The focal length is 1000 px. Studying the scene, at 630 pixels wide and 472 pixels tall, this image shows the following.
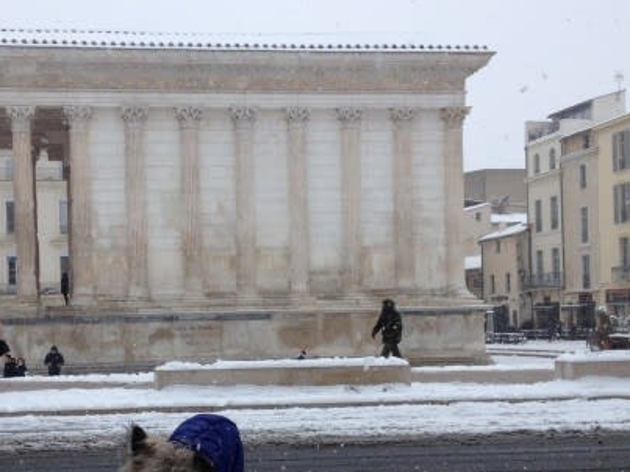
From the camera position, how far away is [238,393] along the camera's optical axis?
17.7 meters

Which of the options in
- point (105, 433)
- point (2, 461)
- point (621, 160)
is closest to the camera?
point (2, 461)

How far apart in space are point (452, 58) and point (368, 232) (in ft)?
19.6

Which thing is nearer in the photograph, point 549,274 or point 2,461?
point 2,461

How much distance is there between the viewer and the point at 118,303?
96.5ft

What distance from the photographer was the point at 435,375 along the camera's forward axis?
2067 centimetres

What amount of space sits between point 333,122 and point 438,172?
3.71 meters

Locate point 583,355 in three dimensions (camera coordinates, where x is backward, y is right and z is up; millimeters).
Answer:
(-19719, 5143, -2315)

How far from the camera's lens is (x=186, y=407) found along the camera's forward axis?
15.7 meters

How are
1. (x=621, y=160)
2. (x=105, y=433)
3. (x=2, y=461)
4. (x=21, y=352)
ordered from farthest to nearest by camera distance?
(x=621, y=160) > (x=21, y=352) > (x=105, y=433) > (x=2, y=461)

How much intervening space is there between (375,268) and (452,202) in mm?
3196

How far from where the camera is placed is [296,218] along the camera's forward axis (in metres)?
31.4

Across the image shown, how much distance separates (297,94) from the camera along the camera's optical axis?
31474 millimetres

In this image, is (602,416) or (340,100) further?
(340,100)

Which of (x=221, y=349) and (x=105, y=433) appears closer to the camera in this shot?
(x=105, y=433)

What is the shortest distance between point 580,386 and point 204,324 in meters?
13.5

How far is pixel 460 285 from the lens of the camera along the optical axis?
1257 inches

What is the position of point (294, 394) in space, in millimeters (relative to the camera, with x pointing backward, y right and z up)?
(-17500, -353, -2781)

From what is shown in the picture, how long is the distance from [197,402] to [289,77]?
55.8ft

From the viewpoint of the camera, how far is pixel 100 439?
1269 centimetres

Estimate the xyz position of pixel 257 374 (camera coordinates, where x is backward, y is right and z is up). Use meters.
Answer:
(-18.27, -1.06, -2.53)

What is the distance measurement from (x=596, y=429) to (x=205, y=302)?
58.4 feet

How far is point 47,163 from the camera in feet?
213
